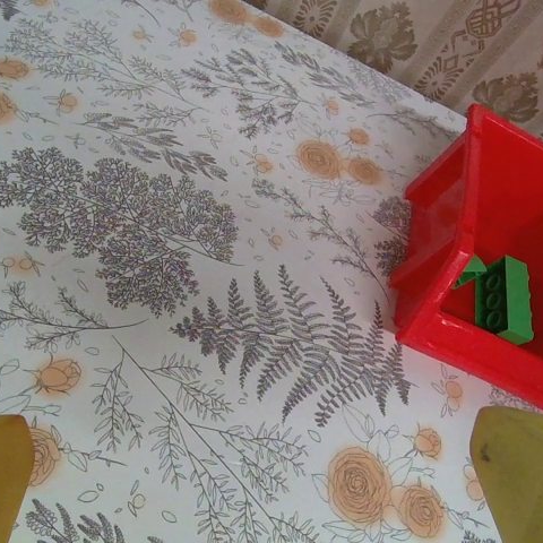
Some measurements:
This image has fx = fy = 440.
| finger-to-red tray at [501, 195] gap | 35 centimeters |
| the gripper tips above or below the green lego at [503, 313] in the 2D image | below |
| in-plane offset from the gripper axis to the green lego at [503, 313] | right by 18 centimeters / down by 9 centimeters |
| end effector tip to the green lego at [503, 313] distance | 27 centimeters |
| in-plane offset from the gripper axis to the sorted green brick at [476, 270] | right by 16 centimeters / down by 6 centimeters |
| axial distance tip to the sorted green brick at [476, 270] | 21 centimeters |
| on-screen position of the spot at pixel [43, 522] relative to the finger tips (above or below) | below |
